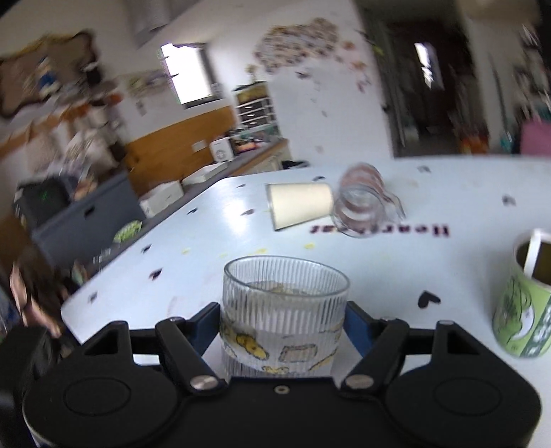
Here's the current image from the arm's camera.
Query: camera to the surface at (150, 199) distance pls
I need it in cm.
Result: 162.7cm
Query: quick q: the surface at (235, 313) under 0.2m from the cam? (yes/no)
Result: yes
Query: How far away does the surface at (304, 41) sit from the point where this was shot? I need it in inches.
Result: 83.4in
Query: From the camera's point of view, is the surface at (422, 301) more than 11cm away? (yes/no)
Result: yes
